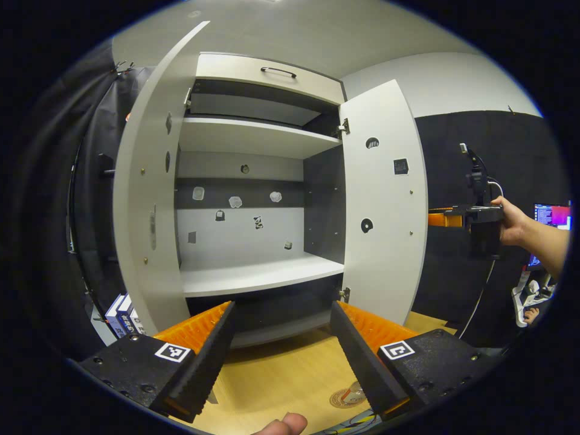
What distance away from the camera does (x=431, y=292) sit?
931 millimetres

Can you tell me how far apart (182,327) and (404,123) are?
0.539m

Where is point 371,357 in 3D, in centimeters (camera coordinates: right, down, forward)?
(4.1, 7.6, 6.3)

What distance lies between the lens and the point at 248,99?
1.680ft

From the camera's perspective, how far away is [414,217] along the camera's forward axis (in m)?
0.356

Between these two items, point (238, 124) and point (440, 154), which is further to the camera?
point (440, 154)

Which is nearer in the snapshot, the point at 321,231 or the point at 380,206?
the point at 380,206

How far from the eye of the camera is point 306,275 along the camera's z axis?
1.648ft

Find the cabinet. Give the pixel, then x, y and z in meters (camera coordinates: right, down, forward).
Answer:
(259,138), at (-0.089, -0.267, 0.526)

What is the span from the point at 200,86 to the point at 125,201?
0.497 metres

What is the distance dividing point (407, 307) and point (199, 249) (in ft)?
2.119

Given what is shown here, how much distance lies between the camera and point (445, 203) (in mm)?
989

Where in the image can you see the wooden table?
[283, 375]

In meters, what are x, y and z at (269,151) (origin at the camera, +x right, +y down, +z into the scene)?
(-0.073, -0.269, 0.658)

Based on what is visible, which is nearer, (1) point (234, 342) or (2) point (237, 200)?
(1) point (234, 342)

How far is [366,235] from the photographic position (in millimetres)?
481

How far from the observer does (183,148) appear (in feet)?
1.733

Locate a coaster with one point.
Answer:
[346, 396]

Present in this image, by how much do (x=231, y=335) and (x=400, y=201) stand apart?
425 mm

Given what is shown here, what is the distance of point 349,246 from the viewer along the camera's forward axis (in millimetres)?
534
